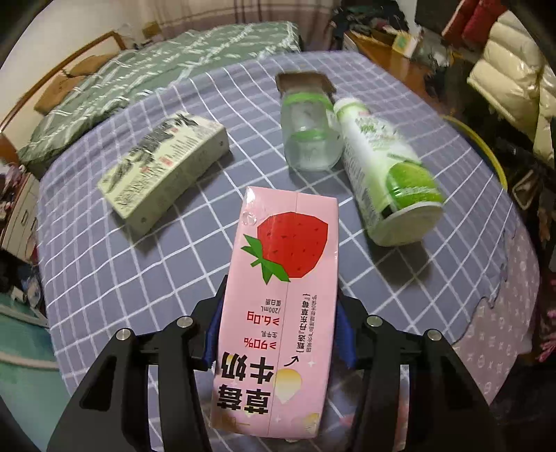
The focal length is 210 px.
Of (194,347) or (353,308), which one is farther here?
(353,308)

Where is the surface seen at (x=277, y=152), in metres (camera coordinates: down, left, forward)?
(-0.072, -0.001, 0.193)

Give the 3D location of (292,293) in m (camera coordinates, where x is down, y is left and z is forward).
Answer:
(0.027, -0.007, 0.088)

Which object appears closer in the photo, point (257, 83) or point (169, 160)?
point (169, 160)

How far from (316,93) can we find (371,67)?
0.838ft

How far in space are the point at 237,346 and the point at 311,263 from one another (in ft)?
0.158

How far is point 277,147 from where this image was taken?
0.196 meters

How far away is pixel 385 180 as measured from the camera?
0.381ft

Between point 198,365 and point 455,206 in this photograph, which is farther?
point 455,206

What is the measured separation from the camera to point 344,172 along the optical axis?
0.182 m

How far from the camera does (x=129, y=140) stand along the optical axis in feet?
0.698

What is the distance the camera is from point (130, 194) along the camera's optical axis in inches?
5.39

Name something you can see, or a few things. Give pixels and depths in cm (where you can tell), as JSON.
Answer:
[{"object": "clear jar", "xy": [309, 135]}, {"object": "pink strawberry milk carton", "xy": [281, 264], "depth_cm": 9.3}, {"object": "blue checked tablecloth", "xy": [139, 278], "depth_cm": 14.0}, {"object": "brown tray", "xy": [306, 81], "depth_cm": 21.8}, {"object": "pale printed box", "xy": [163, 163], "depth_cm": 15.0}]

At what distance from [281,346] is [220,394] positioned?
0.113 ft

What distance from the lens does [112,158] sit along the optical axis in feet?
0.662

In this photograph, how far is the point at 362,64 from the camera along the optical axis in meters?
0.285

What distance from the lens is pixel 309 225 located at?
0.100 m

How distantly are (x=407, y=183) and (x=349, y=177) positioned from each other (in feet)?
0.200
